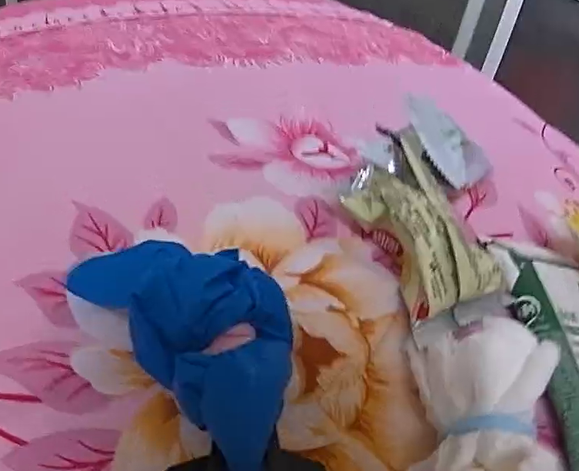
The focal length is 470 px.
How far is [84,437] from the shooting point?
4.77 inches

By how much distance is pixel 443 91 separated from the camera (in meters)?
0.394

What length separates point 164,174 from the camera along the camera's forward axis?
217 millimetres

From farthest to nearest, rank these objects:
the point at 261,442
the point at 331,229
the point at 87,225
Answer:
the point at 331,229 > the point at 87,225 > the point at 261,442

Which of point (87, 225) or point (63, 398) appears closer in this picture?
point (63, 398)

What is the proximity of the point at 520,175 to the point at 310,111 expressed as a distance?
0.508 feet

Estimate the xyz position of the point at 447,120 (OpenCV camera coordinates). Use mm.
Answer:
(83, -62, 234)

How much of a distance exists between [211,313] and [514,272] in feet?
0.513

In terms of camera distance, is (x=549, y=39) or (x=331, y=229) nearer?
(x=331, y=229)

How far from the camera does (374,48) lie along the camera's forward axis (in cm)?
44.1

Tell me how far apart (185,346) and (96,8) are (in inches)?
15.80

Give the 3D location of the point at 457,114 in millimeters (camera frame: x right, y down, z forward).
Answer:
(136, -101, 360)

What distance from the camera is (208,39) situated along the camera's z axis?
0.362m

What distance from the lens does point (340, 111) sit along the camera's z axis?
309 mm

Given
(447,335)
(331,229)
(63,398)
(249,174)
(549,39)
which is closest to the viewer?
(63,398)

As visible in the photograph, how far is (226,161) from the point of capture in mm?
235

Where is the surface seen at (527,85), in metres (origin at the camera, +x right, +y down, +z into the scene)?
(0.654, -0.430, 1.143)

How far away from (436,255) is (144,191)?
4.96 inches

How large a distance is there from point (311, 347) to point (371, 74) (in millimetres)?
286

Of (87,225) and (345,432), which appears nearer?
(345,432)

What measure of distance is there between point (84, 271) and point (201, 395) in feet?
0.223

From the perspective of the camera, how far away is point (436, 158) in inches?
8.92

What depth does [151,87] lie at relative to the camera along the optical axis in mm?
282
